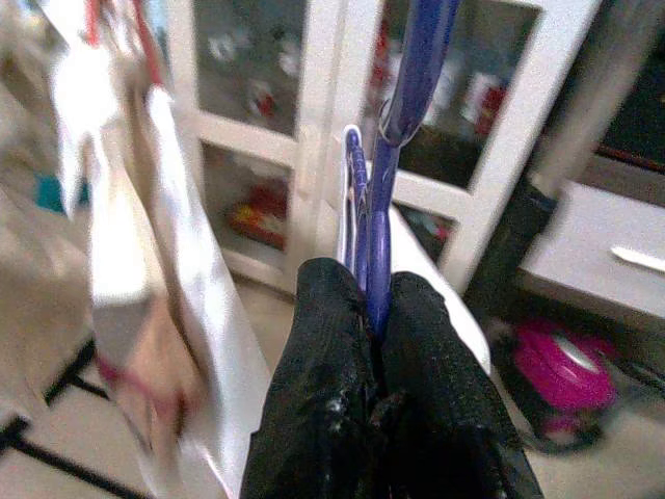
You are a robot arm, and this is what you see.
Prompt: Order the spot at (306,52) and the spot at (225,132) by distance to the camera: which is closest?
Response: spot at (306,52)

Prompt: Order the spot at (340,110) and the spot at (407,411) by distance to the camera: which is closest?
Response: spot at (407,411)

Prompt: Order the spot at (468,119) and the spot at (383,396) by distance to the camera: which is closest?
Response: spot at (383,396)

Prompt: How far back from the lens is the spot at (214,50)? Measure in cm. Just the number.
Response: 87.0

